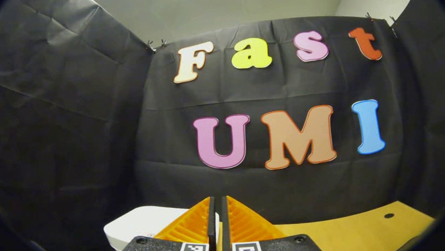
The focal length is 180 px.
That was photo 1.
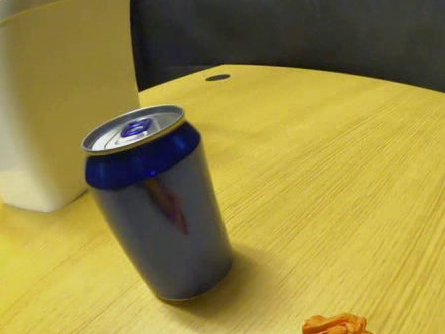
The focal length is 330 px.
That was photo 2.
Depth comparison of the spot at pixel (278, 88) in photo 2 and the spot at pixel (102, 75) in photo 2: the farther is the spot at pixel (278, 88) in photo 2.
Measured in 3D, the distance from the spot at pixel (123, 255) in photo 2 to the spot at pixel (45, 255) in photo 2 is 10 cm.
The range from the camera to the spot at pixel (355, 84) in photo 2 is 54 cm.
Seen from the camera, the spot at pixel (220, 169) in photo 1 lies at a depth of 87 cm.
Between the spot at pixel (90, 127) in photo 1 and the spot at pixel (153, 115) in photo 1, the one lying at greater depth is the spot at pixel (153, 115) in photo 1.
